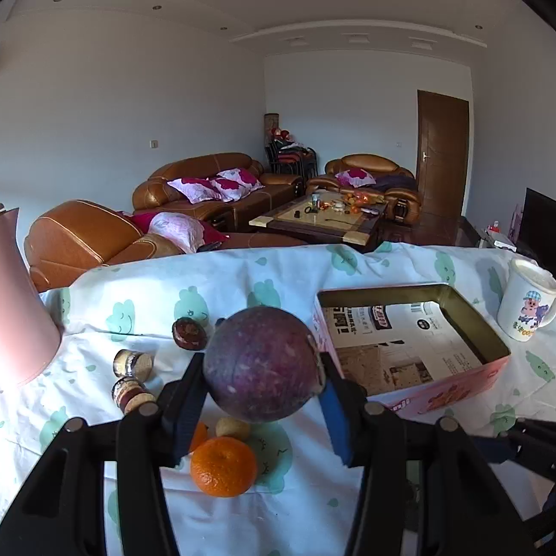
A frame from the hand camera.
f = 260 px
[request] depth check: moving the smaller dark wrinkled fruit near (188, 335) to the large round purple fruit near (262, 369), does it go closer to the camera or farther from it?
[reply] closer
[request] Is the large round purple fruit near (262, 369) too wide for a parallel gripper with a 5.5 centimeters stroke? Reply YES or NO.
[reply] NO
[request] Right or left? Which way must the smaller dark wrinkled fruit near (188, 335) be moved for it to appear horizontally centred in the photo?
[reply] right
